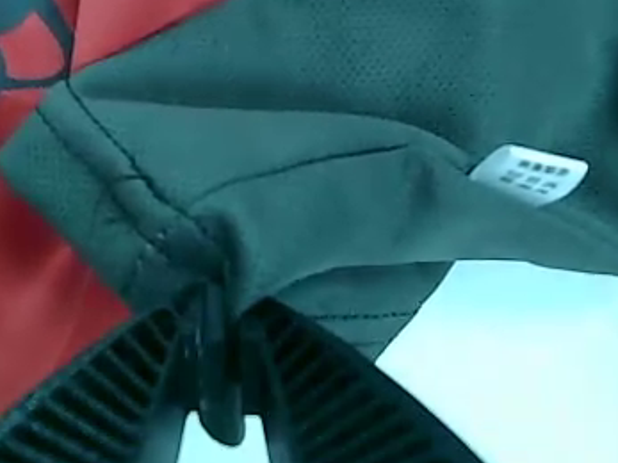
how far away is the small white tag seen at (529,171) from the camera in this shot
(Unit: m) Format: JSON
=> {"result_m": 0.160}
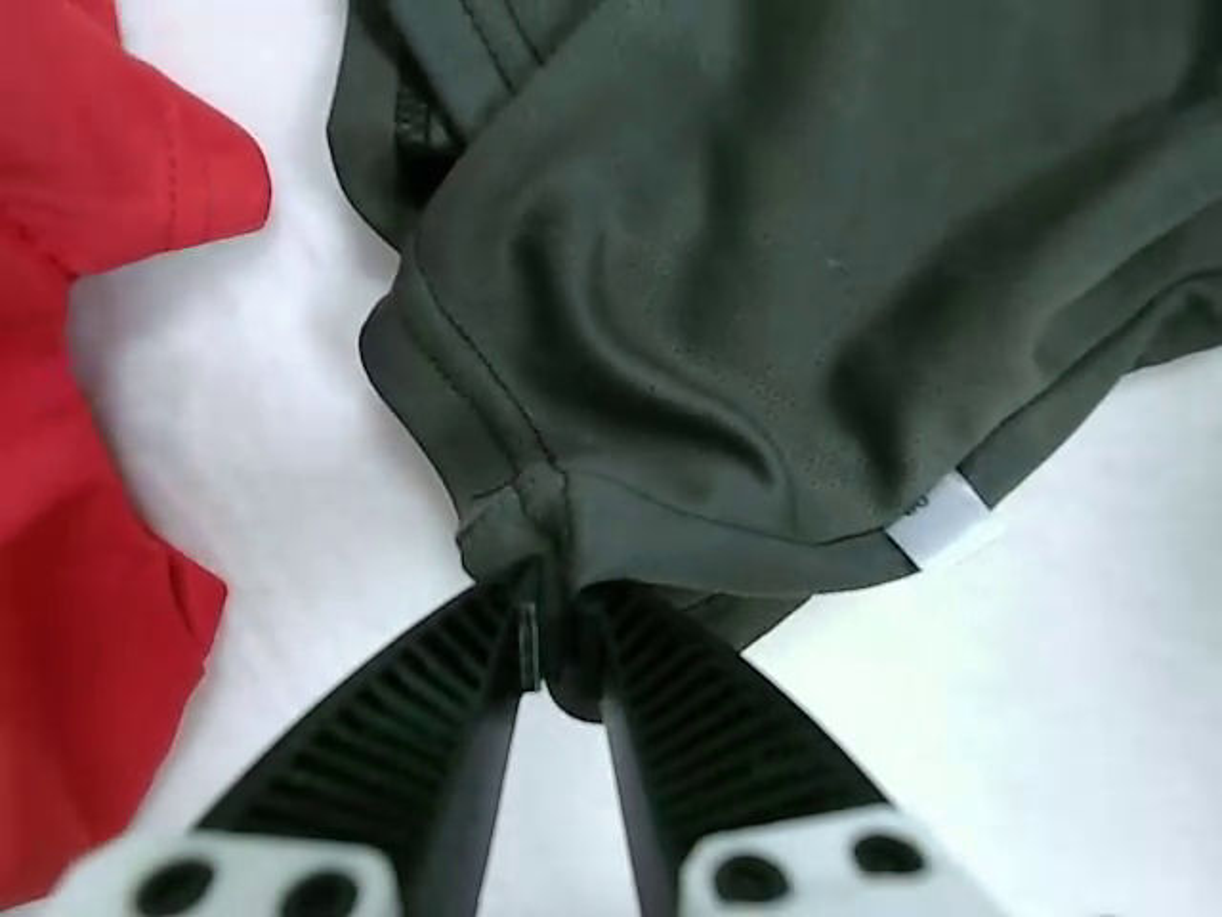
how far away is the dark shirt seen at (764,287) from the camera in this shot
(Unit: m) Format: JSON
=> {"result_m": 0.154}
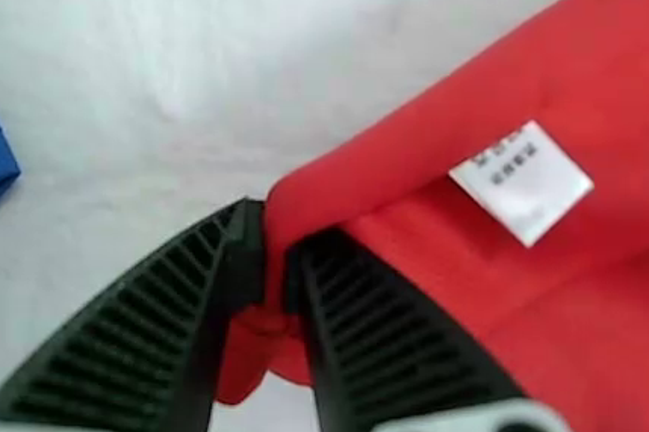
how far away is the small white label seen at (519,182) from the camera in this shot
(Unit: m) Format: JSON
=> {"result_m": 0.128}
